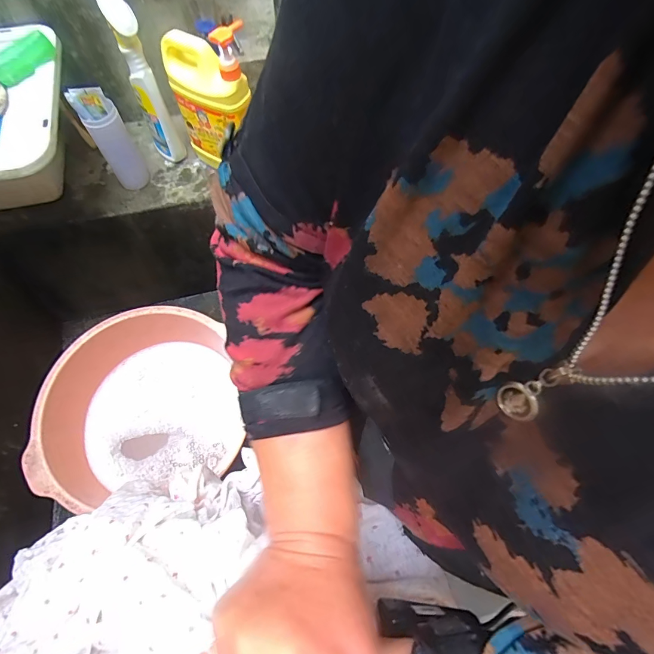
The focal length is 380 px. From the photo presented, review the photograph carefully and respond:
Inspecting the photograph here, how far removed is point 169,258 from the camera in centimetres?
83.8

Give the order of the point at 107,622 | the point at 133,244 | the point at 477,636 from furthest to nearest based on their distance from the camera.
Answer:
the point at 133,244
the point at 107,622
the point at 477,636

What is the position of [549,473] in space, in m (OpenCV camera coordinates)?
(0.091, 0.060, 0.158)

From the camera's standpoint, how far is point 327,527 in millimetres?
237

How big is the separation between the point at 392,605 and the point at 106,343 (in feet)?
2.12

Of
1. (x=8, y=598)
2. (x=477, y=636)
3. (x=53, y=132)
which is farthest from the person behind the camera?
(x=53, y=132)

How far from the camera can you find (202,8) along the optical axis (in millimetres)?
700

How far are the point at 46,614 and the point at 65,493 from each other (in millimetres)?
262

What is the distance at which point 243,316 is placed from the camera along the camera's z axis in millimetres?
265

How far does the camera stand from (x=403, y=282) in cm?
17.5

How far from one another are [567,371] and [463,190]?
0.255 feet

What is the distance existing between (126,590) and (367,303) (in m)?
0.33

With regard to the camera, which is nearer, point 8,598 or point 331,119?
point 331,119

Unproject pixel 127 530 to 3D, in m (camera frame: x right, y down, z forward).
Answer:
(-0.198, 0.201, 0.353)

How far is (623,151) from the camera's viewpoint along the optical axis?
117 mm

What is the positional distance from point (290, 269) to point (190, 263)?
686 mm

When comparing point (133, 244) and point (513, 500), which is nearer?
point (513, 500)

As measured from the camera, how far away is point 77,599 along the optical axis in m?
0.34

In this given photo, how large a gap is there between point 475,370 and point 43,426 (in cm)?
71.9

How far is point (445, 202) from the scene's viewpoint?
0.490 ft

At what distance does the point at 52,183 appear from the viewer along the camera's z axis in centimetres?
69.8

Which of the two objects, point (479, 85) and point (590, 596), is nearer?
point (479, 85)

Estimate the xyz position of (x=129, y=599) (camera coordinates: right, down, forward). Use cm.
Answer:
(-16.7, 23.1, 30.1)
